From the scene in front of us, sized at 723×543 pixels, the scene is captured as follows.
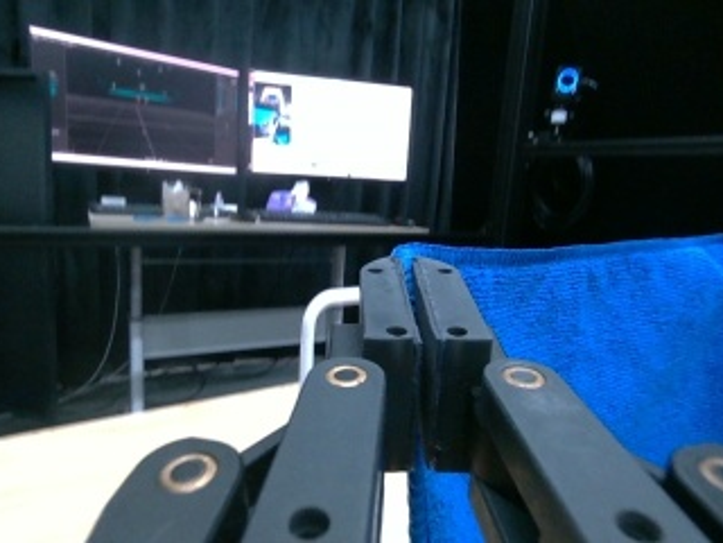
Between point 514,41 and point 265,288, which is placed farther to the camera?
point 265,288

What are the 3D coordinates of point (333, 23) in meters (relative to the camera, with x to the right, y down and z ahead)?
(-0.127, -1.111, 2.183)

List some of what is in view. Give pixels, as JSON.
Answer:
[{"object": "blue towel", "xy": [645, 340]}]

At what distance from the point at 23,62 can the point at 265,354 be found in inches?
58.10

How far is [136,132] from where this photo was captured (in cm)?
148.0

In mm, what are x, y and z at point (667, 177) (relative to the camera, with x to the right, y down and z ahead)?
(799, -245, 1279)

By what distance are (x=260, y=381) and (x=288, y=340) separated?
1.039 ft

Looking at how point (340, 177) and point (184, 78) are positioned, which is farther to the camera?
point (340, 177)

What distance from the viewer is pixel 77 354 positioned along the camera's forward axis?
5.972 feet

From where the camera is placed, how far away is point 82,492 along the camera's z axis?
1.249 feet

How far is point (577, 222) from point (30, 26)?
164.8 cm

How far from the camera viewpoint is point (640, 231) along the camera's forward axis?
4.437 ft

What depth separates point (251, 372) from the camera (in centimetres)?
217.2

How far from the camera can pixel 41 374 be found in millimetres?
1395

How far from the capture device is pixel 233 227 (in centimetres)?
126.3

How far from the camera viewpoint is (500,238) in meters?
1.588

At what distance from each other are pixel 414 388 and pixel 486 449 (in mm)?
15

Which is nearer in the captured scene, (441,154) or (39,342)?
(39,342)
